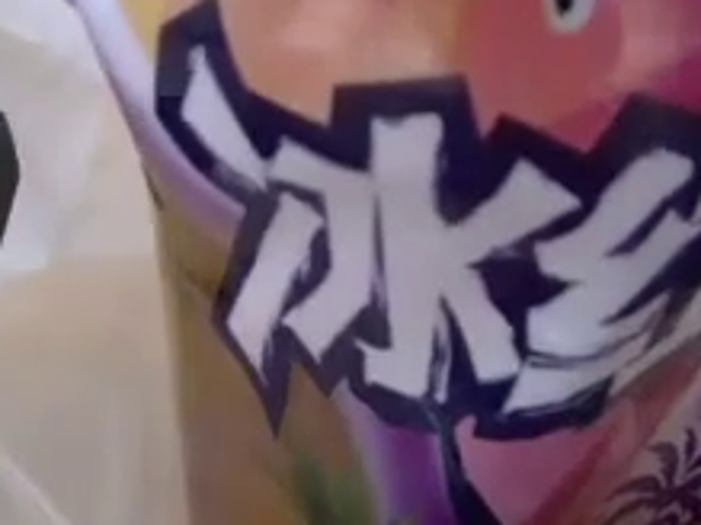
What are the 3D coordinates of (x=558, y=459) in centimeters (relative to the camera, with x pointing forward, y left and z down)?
(7.4, -1.5, 1.4)

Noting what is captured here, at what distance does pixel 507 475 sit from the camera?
0.07 metres

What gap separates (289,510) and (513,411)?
0.02m

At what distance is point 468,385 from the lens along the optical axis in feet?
0.23

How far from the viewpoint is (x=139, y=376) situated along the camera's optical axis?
19.0cm

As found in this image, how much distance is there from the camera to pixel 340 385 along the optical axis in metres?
0.07

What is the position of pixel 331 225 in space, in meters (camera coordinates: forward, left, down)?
(0.063, 0.001, -0.002)

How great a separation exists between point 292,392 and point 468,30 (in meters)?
0.03

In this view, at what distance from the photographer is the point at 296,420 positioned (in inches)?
2.97

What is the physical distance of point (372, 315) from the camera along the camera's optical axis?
67 mm

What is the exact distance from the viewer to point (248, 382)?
0.08 meters

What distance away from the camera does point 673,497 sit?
0.275 feet

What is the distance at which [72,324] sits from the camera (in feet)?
0.62

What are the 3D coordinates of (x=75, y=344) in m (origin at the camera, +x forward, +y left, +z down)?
(0.188, 0.049, 0.014)
